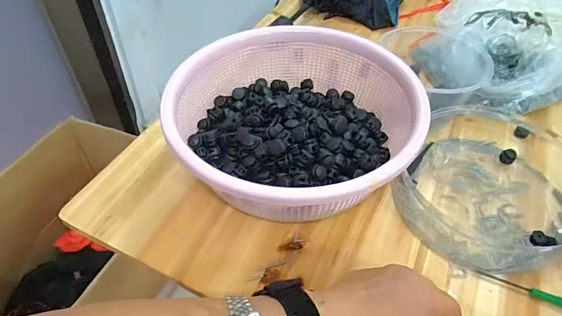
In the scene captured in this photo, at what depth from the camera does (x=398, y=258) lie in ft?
1.35

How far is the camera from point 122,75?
52.12 inches

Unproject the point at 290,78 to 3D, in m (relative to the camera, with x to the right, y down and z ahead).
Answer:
(0.015, -0.122, 0.619)

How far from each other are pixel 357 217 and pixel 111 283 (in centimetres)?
55.6

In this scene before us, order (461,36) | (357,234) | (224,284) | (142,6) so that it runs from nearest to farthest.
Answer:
(224,284), (357,234), (461,36), (142,6)

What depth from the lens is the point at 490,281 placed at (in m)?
0.39

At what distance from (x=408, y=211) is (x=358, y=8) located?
1.350ft

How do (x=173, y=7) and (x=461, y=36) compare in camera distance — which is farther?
(x=173, y=7)

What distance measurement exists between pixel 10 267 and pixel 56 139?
36.9 cm

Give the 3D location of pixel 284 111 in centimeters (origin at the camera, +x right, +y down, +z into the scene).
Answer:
(0.4, -5.4, 45.7)

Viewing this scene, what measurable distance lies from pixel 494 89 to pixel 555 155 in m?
0.11

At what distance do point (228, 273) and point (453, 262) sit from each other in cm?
22.7

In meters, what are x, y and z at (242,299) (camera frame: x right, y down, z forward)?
(-0.026, 0.093, 0.264)

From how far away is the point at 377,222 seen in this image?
0.44 metres

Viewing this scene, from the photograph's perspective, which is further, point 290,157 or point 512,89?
point 512,89

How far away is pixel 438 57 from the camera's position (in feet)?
1.96

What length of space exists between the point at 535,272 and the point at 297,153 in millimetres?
263

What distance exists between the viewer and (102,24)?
1201mm

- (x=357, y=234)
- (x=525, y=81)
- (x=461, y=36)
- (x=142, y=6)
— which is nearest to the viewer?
(x=357, y=234)

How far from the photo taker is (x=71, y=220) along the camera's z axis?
444mm

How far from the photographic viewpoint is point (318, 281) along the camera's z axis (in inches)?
15.55

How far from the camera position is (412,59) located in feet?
2.15
